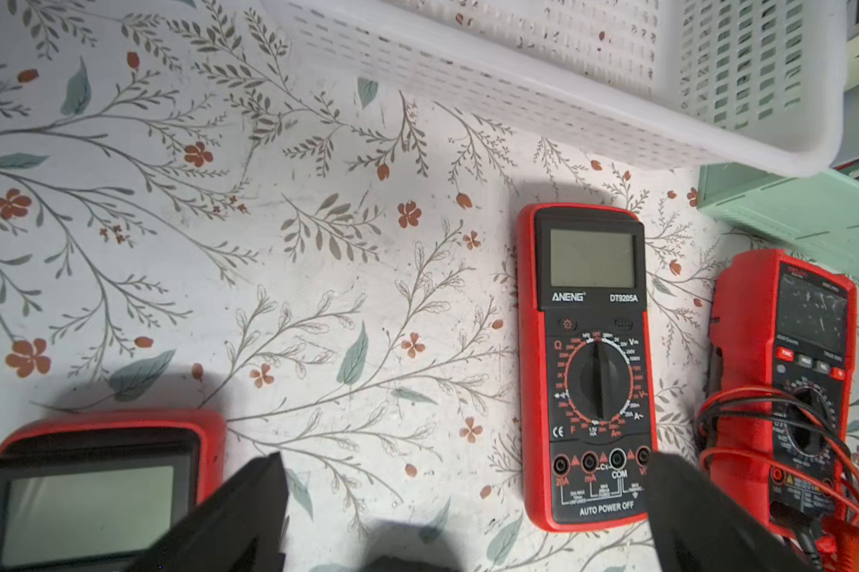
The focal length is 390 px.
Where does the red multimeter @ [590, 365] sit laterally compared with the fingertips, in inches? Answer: 3.2 right
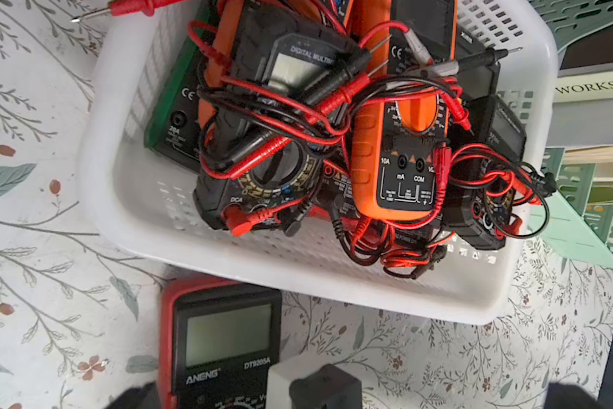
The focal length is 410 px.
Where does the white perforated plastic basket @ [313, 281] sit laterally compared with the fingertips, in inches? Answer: 0.8 left
